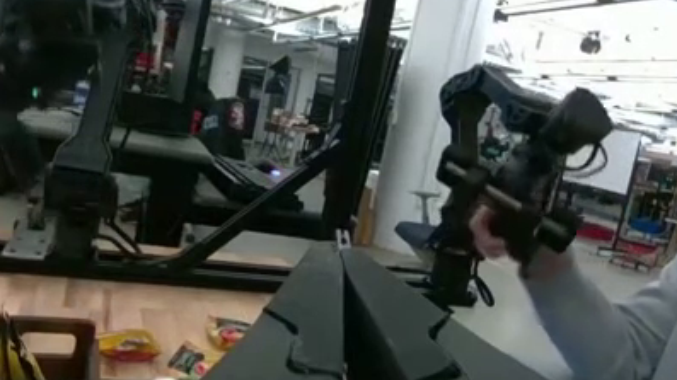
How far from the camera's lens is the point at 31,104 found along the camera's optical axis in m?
0.483

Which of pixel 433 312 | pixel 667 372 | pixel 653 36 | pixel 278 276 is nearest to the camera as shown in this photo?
pixel 433 312

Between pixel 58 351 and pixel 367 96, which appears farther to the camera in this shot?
pixel 367 96

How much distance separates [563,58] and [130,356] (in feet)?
16.405

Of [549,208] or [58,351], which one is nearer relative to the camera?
[58,351]

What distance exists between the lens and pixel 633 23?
4.507 metres

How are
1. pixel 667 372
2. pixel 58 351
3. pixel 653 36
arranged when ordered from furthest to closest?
pixel 653 36
pixel 667 372
pixel 58 351

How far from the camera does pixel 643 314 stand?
670mm

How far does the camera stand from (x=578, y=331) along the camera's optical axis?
2.123 ft

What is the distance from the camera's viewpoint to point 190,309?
67.2 centimetres

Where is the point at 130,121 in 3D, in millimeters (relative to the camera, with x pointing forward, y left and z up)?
(1182, 461, 151)

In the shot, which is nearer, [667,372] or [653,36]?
[667,372]

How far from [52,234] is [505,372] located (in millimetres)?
756

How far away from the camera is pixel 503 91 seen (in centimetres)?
72.4

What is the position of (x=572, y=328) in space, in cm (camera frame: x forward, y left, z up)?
(65.1, -26.2, -15.6)

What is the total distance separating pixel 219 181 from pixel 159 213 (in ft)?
0.533

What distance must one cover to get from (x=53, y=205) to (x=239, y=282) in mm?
267

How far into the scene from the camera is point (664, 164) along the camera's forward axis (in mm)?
4881

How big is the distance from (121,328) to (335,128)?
40.3 centimetres

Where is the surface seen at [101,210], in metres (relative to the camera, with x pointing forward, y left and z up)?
(0.704, 0.313, -0.027)

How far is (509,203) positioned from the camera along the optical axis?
2.077 ft

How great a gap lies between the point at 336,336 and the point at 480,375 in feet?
0.059

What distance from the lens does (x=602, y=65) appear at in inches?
190.11
